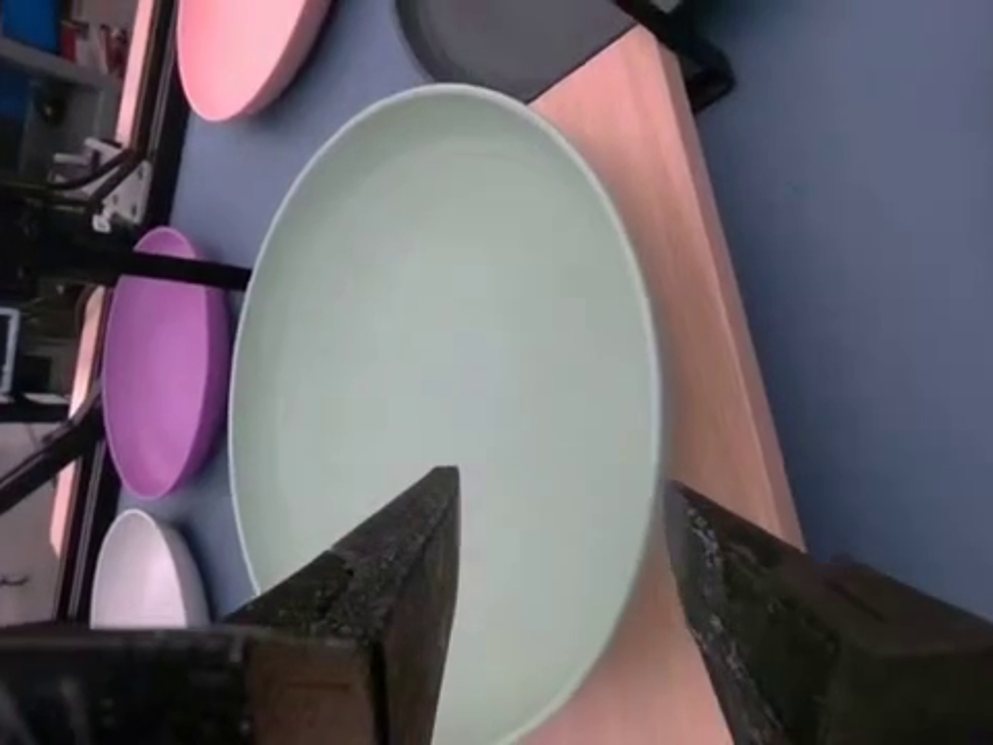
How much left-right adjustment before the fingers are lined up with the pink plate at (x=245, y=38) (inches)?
6.7in to the left
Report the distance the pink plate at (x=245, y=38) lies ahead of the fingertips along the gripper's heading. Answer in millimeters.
about 387mm
